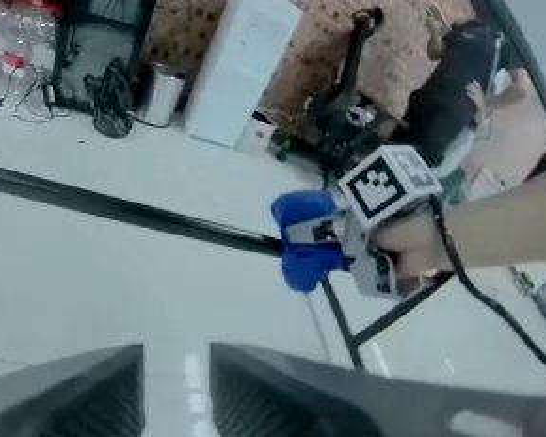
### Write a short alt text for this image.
Wrist-camera view of a hand-held device with a marker cube gripping a bunched blue item beside a dark bar.

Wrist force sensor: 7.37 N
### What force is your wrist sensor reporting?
My wrist force sensor reads 7.37 N.

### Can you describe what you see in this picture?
A hand holds a device with a marker cube on it against something blue and soft at a dark bar, with a pale floor, a tall white box-like object and a person in dark clothes in the background.

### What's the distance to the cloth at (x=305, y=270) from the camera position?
The cloth at (x=305, y=270) sits about 0.39 m away.

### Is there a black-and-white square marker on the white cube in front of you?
Yes, there is.

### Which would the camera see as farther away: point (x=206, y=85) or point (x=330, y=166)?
Point (x=330, y=166) is the more distant one.

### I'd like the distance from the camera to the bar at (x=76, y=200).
It's 0.27 m away.

